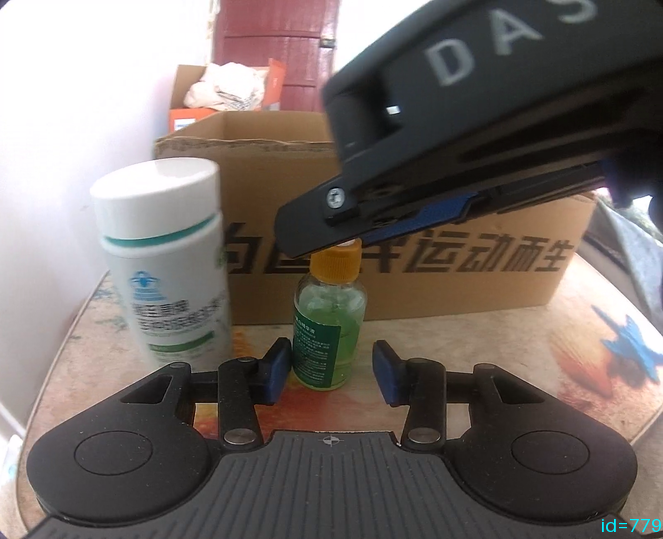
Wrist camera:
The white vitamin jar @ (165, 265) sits 9.3 centimeters from the camera.
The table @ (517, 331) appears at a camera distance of 20.4 centimeters.
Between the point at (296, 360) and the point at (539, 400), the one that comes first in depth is the point at (539, 400).
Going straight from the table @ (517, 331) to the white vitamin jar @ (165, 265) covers 23.1 centimeters.
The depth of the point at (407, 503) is 4.2 centimeters.
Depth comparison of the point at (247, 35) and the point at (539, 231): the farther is the point at (247, 35).
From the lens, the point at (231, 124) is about 29.2 centimeters away.
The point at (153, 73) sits 94.0 centimeters from the camera.
